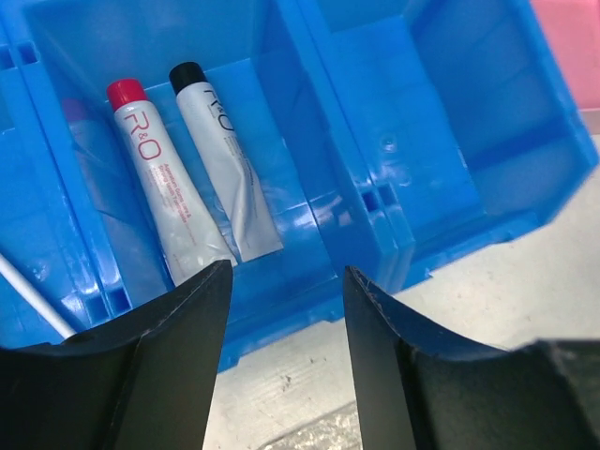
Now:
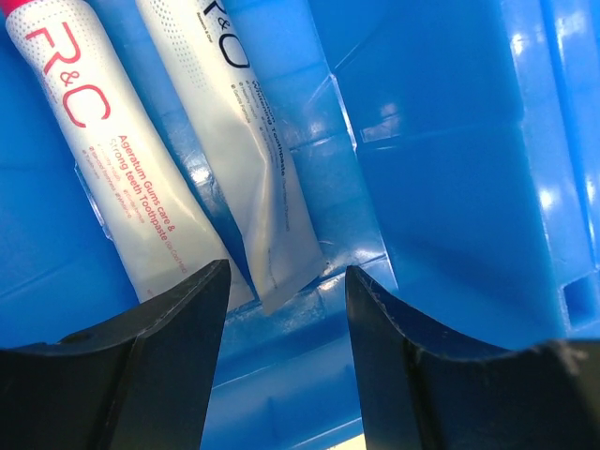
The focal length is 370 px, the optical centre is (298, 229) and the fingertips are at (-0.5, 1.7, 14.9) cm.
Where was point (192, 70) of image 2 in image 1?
[204, 132]
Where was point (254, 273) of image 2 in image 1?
[235, 239]
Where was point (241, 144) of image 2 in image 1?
[228, 167]
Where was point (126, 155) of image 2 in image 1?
[167, 174]
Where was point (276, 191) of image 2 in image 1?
[248, 193]
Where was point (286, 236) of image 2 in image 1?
[255, 220]
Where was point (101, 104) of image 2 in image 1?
[157, 148]
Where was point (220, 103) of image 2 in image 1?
[218, 147]
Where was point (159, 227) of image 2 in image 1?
[182, 214]
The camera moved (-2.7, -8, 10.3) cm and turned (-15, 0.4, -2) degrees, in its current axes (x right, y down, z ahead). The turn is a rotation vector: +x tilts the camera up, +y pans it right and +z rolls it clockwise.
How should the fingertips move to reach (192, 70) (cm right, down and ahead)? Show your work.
In image 1: (204, 132)
Lens distortion: small
Without the rotation = (204, 132) rotated by (15, -0.4, 2) degrees = (196, 14)
Shift in y = 14 - 70 = -56 px
Pixels from centre = 14 - 229 = -215 px
Depth = (focal length * move down - pixels from centre * move ahead) / shift = (370 * (-8) - (-215) * 10.3) / (-56) = (-2960 - (-2214.5)) / (-56) = -745.5 / (-56) = 13.3 cm
Right of the camera = (x - centre x) * depth / focal length = (192 - 298) * 13.3 / 370 = -3.8 cm
Down from the camera = (y - centre y) * depth / focal length = (70 - 229) * 13.3 / 370 = -5.7 cm
Offset = (right, down, depth) - fingertips = (-3.8, -5.7, 13.3) - (-0.5, 1.7, 14.9) = (-3.3, -7.4, -1.6) cm
Between the fingers? no
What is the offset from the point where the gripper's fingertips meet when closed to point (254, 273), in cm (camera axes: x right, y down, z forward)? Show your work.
In image 1: (235, 239)
Lens distortion: small
Without the rotation = (235, 239) rotated by (15, -0.4, 2) degrees = (232, 138)
Shift in y = 138 - 273 = -135 px
Pixels from centre = 138 - 229 = -91 px
Depth = (focal length * move down - pixels from centre * move ahead) / shift = (370 * (-8) - (-91) * 10.3) / (-135) = (-2960 - (-937.3)) / (-135) = -2022.7 / (-135) = 15.0 cm
Right of the camera = (x - centre x) * depth / focal length = (254 - 298) * 15.0 / 370 = -1.8 cm
Down from the camera = (y - centre y) * depth / focal length = (273 - 229) * 15.0 / 370 = 1.8 cm
Offset = (right, down, depth) - fingertips = (-1.8, 1.8, 15.0) - (-0.5, 1.7, 14.9) = (-1.3, 0.1, 0.1) cm
Between the fingers? yes
